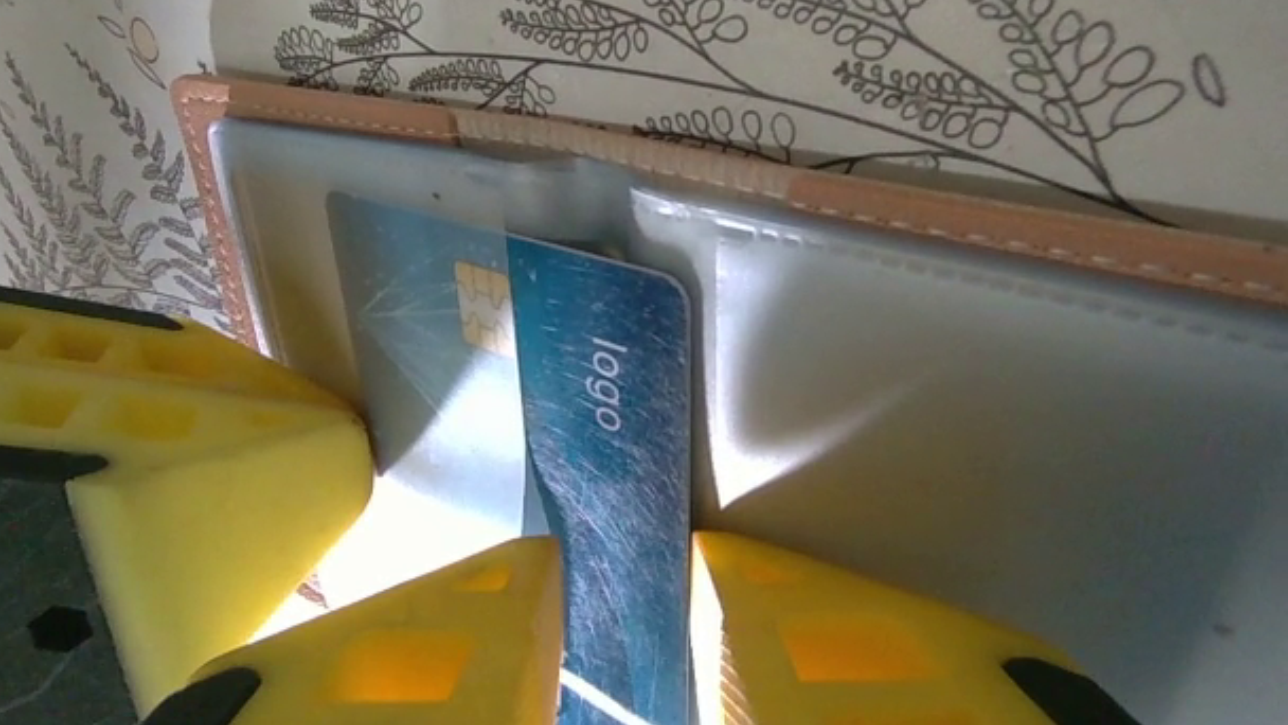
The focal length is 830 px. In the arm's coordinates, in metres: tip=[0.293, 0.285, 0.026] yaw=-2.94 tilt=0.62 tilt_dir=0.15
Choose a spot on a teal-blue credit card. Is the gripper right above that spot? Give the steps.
Teal-blue credit card: at (448, 295)
Going straight down, the gripper lands at: (648, 549)
Offset right in the picture ~ -0.030 m
Offset up in the picture ~ 0.025 m
Picture right, in the arm's axes = (cos(yaw), sin(yaw)) = (cos(-2.94), sin(-2.94)) = (-0.980, -0.200)
Picture up, in the arm's axes = (-sin(yaw), cos(yaw)) = (0.200, -0.980)
Move = offset right * picture right + offset up * picture up = -0.030 * (-0.980, -0.200) + 0.025 * (0.200, -0.980) = (0.034, -0.019) m
New position = tip + move = (0.293, 0.285) + (0.034, -0.019) = (0.327, 0.266) m
Length of the move = sqrt(0.034**2 + (-0.019)**2) = 0.039 m
Lined up (within 0.02 m)? 0.039 >= 0.02, so no
